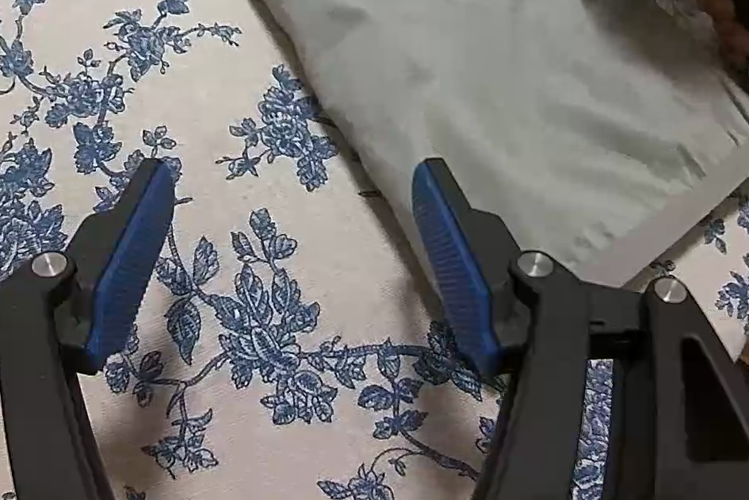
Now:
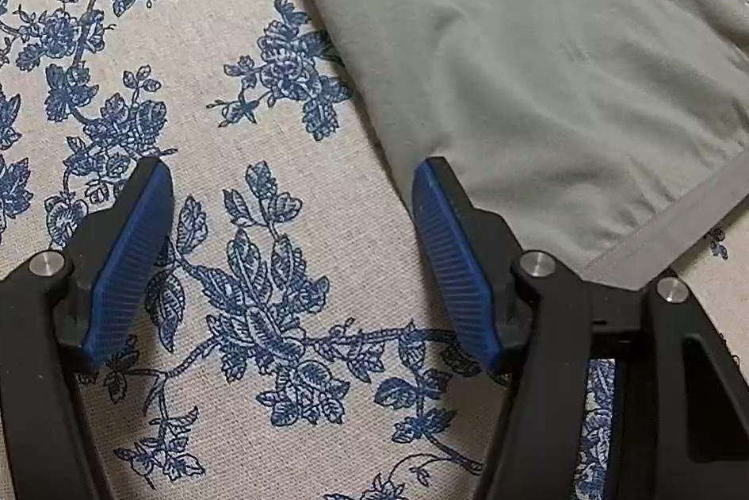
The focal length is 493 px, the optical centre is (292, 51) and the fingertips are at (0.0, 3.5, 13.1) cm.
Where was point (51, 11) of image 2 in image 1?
[75, 74]
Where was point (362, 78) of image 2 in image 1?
[347, 139]
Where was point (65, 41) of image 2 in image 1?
[89, 102]
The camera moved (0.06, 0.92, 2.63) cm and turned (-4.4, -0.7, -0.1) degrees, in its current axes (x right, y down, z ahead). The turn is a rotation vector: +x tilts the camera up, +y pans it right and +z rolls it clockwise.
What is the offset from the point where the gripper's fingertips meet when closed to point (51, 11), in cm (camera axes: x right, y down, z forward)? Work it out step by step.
In image 1: (75, 74)
Lens distortion: too large to triangulate
Estimated depth ≈ 16.6 cm
Right of the camera ≈ -8.9 cm
Down from the camera ≈ -1.5 cm
Offset = (right, down, depth) − fingertips = (-8.9, -1.5, 16.6) − (0.0, 3.5, 13.1) = (-8.9, -5.0, 3.5) cm
Between the fingers? no
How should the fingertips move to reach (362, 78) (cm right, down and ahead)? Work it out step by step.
In image 1: (347, 139)
Lens distortion: small
With the camera's turn undone = (347, 139) rotated by (4.4, 0.7, 0.1) degrees = (352, 101)
Disparity in y = 101 − 78 = 23 px
Pixels from centre = 101 − 51 = 50 px
Depth = (focal length × move down − pixels from centre × move ahead) ÷ disparity = (493 × 0.92 − 50 × 2.63) ÷ 23 = (453.56 − 131.5) ÷ 23 = 322.06 ÷ 23 = 14.0 cm
Right of the camera = (x − centre x) × depth ÷ focal length = (362 − 292) × 14.0 ÷ 493 = 2.0 cm
Down from the camera = (y − centre y) × depth ÷ focal length = (78 − 51) × 14.0 ÷ 493 = 0.8 cm
Offset = (right, down, depth) − fingertips = (2.0, 0.8, 14.0) − (0.0, 3.5, 13.1) = (2.0, -2.7, 0.9) cm
Between the fingers? no
